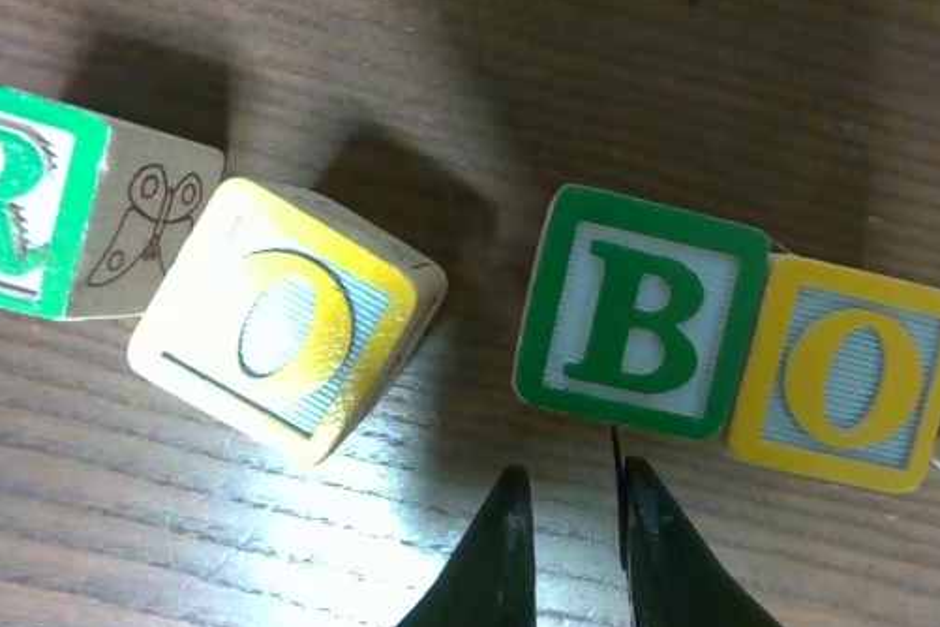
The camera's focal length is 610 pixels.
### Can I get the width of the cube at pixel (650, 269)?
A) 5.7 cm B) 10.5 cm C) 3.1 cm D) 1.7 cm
C

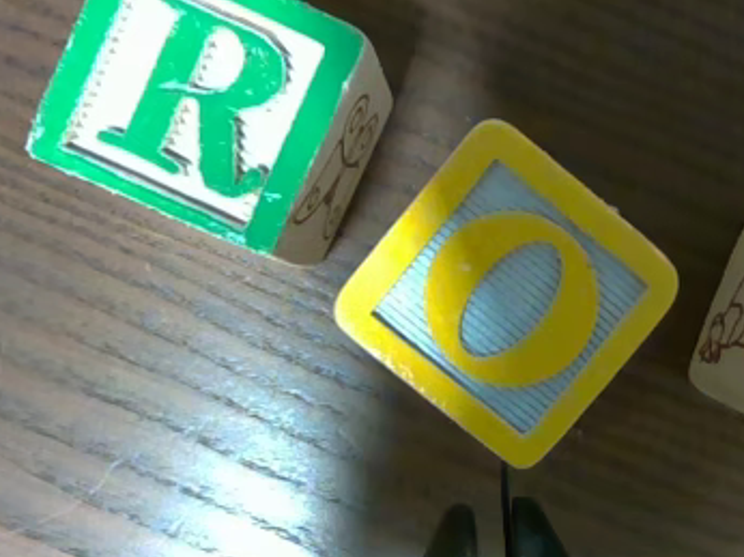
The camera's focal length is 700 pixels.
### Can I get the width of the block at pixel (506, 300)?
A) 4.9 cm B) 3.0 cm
B

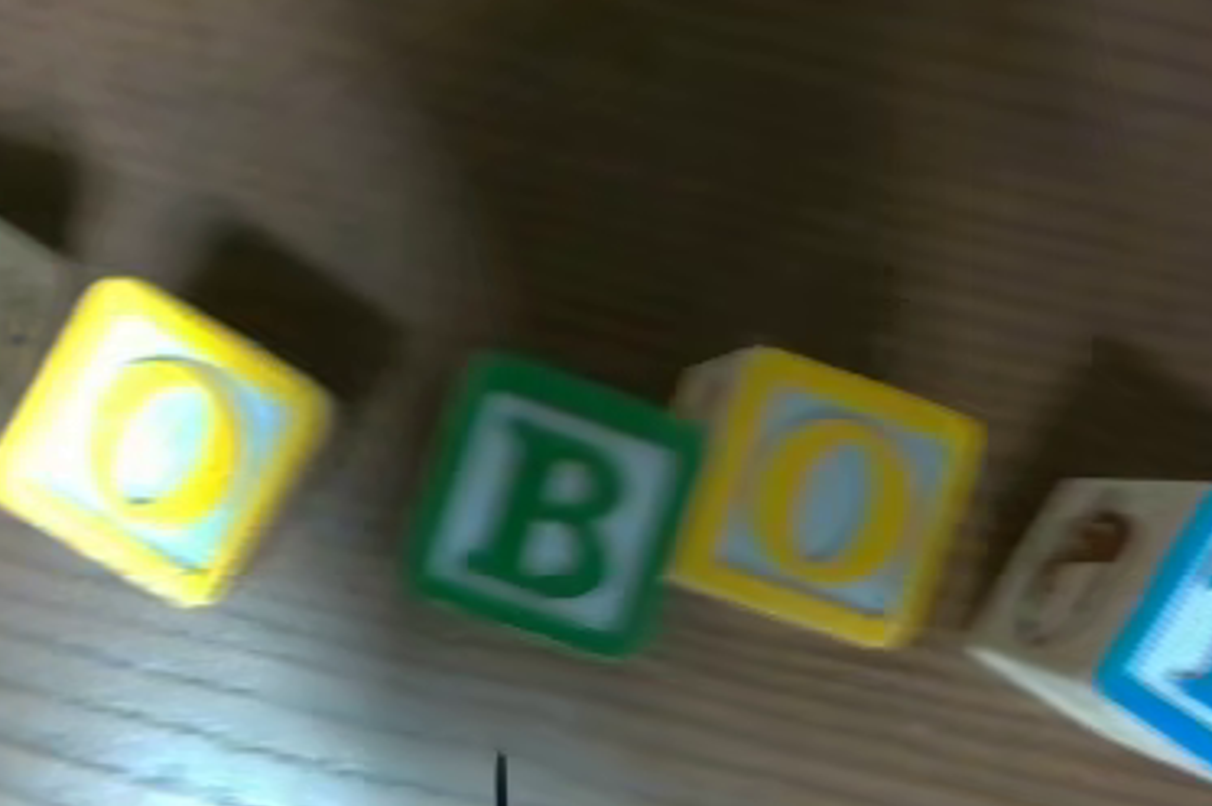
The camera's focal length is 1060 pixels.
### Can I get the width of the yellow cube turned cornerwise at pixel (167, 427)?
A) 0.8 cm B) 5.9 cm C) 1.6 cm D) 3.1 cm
D

